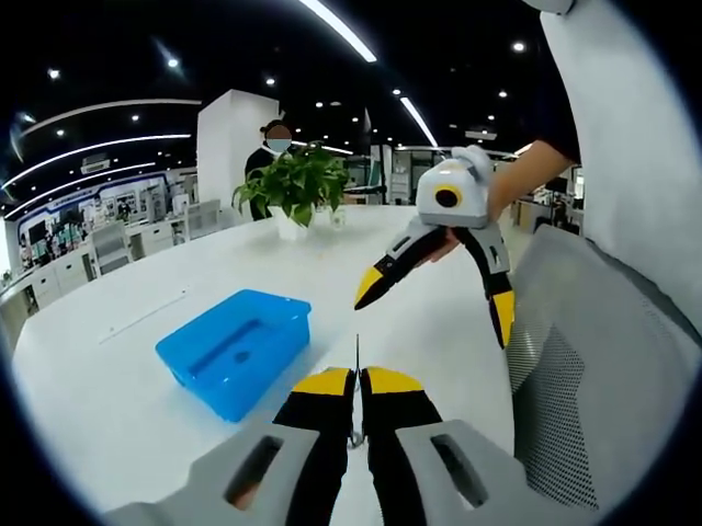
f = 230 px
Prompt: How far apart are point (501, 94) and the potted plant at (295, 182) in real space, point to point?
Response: 448.6 centimeters

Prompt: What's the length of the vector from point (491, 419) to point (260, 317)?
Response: 31.4 centimeters

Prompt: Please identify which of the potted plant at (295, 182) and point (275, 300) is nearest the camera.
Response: Point (275, 300)

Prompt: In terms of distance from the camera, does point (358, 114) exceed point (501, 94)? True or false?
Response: True

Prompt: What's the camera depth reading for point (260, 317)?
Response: 30.8 centimeters

